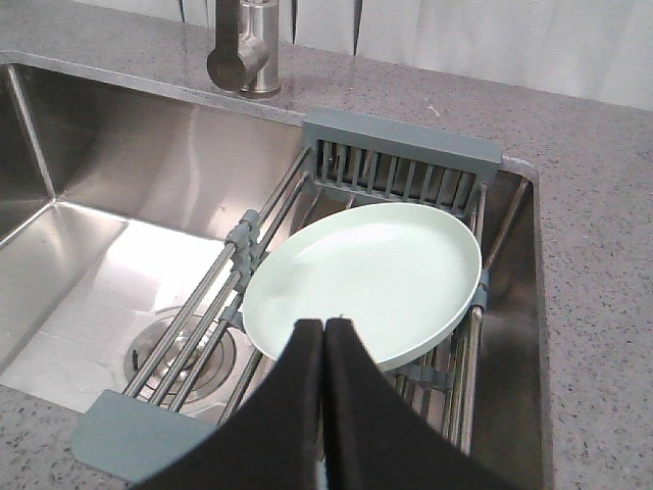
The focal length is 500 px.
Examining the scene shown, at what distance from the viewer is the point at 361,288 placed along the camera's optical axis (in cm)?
40.0

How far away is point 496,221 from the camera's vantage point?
49.3 cm

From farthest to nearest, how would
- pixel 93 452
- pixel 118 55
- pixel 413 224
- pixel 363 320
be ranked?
pixel 118 55 > pixel 413 224 > pixel 363 320 > pixel 93 452

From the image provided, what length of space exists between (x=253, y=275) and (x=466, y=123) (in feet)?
0.91

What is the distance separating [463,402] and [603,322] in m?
0.11

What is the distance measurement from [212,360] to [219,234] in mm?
167

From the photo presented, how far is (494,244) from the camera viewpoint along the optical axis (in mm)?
485

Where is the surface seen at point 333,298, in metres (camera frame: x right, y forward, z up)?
(0.004, 0.399, -0.054)

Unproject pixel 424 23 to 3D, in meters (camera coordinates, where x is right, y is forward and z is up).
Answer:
(0.113, 0.605, 0.242)

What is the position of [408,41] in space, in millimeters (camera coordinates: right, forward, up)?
(96, 616, 226)

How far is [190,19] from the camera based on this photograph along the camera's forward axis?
69.2 centimetres

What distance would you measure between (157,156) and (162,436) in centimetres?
42.0

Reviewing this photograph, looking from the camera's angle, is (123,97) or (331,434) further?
(123,97)

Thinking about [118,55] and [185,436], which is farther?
[118,55]

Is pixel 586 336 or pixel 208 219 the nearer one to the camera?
pixel 586 336

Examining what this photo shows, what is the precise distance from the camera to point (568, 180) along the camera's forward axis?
0.46 m

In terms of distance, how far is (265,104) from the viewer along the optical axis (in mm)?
528

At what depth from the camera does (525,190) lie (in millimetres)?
471

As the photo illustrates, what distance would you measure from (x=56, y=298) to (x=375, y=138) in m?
0.39

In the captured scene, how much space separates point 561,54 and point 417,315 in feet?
1.29

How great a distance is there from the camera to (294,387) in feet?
0.28

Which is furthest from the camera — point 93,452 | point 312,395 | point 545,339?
point 545,339

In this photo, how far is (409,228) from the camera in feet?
1.42
